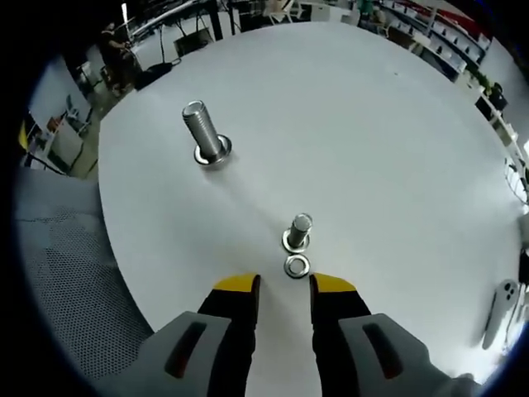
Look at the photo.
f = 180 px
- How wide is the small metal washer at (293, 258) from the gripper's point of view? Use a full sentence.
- The real-world width of the small metal washer at (293, 258) is close to 1.9 cm.
